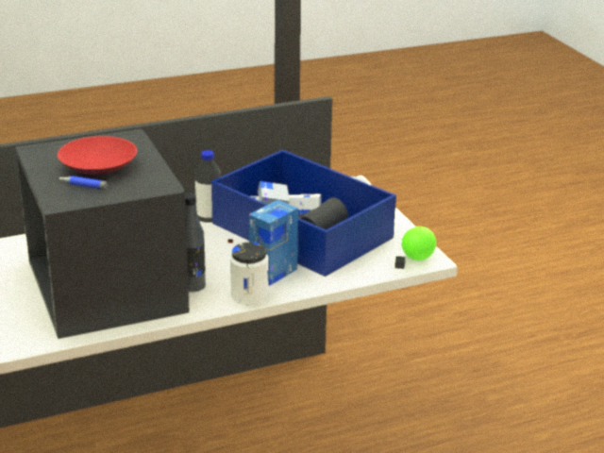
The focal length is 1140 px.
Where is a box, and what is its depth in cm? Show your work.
Location: (273, 192)
Edge pixels: (257, 191), (288, 196)
Span in the image = sqrt((288 - 257)^2 + (196 - 191)^2) = 31 px
Real span: about 7.7 cm
Distance = focal length * real span / span in the image = 1140 * 7.7 / 31 = 283.2 cm
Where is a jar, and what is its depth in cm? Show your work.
Location: (249, 274)
Edge pixels: (249, 242), (249, 305)
Span in the image = 305 - 242 = 63 px
Real span: about 14.1 cm
Distance = focal length * real span / span in the image = 1140 * 14.1 / 63 = 255.1 cm
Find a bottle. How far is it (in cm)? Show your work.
Location: (205, 186)
Edge pixels: (208, 150), (208, 222)
Span in the image = 222 - 150 = 72 px
Real span: about 18.7 cm
Distance = focal length * real span / span in the image = 1140 * 18.7 / 72 = 296.1 cm
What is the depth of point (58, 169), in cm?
246.6
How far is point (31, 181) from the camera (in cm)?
241.2
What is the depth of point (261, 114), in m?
3.20
